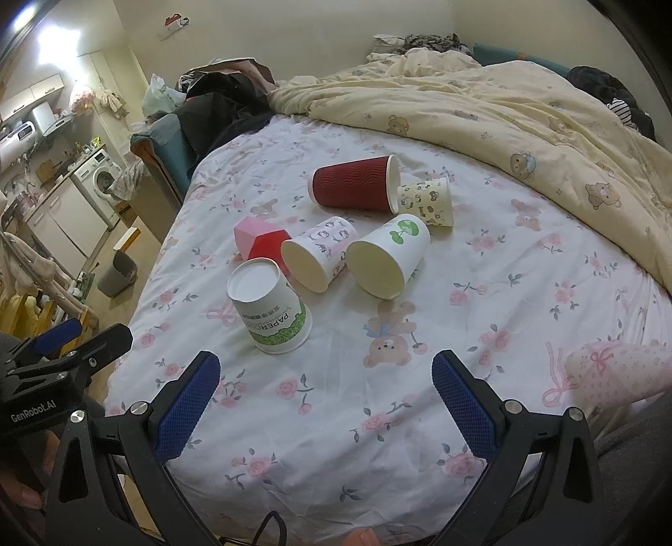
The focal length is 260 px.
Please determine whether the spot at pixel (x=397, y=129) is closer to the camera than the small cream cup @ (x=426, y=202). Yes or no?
No.
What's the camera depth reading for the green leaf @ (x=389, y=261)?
22.9 cm or so.
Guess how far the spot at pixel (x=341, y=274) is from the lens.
The camera is 30.7 cm from the spot at pixel (x=341, y=274).
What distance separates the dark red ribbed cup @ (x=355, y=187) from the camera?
About 33.5 cm.
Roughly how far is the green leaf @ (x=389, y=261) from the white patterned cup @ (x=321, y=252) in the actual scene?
~7.0 cm
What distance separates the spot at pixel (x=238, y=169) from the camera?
Depth: 55.6 cm.
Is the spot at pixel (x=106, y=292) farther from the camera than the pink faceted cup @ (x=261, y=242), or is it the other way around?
My answer is the spot at pixel (x=106, y=292).
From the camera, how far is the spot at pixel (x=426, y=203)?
I'd say 29.2 cm.
